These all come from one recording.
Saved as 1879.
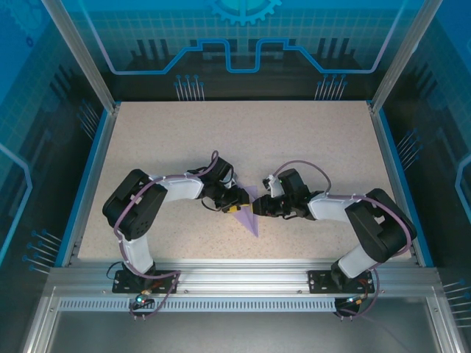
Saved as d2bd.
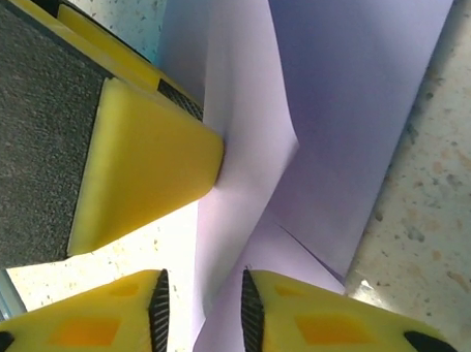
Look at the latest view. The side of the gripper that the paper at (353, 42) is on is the right.
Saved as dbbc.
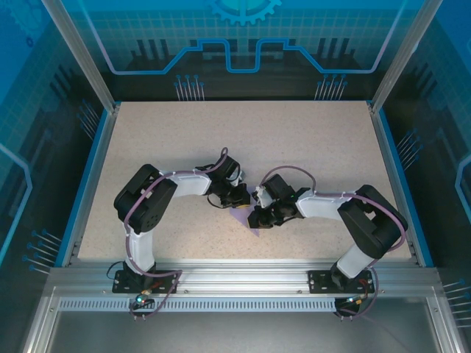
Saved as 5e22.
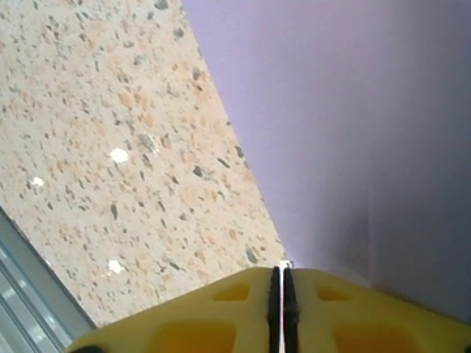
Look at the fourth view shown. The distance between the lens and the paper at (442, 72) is 65 mm.
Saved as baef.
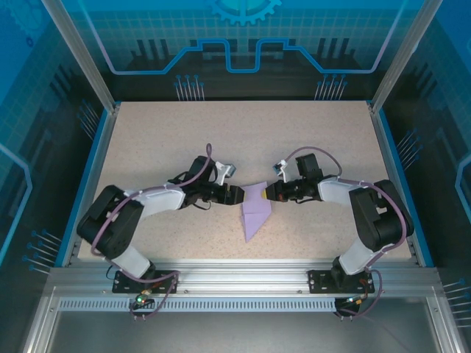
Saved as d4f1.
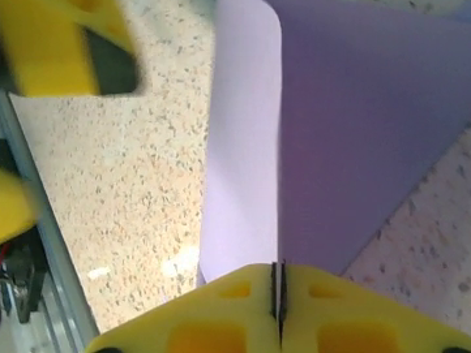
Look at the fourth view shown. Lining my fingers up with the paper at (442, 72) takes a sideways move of 20 mm right.
